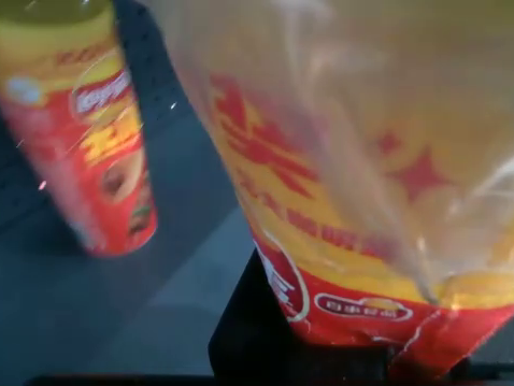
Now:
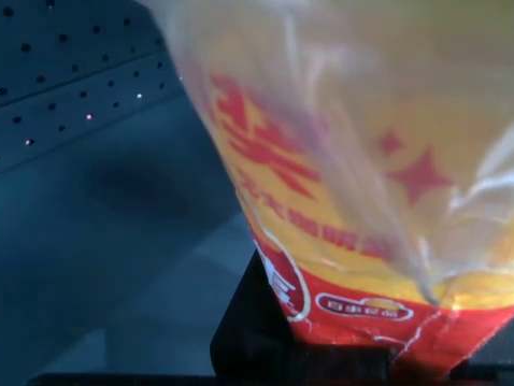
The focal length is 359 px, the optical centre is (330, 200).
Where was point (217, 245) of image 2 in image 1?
[140, 332]
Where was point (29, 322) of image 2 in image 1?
out of view
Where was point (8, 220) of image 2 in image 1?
out of view
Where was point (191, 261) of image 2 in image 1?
[112, 357]
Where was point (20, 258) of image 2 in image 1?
out of view
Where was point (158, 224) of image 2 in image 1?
[72, 323]
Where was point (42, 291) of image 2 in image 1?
out of view
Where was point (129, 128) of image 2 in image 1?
[34, 222]
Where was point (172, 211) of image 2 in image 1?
[88, 305]
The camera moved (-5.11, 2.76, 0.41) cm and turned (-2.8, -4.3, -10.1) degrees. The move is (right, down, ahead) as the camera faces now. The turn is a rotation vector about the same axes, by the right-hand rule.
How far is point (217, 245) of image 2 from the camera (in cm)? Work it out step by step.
In image 1: (140, 332)
Lens distortion: small
With the camera's turn undone = (140, 332) rotated by (2.8, 4.3, 10.1) degrees = (158, 277)
Shift in x = 158 - 217 = -59 px
Pixels from centre = 158 - 330 = -172 px
Depth = (focal length * move right - pixels from centre * move ahead) / shift = (359 * (-5.11) - (-172) * 0.41) / (-59) = (-1834.49 - (-70.52)) / (-59) = -1763.97 / (-59) = 29.9 cm
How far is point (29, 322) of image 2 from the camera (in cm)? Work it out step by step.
In image 1: out of view, so can't triangulate
Depth ≈ 22.4 cm
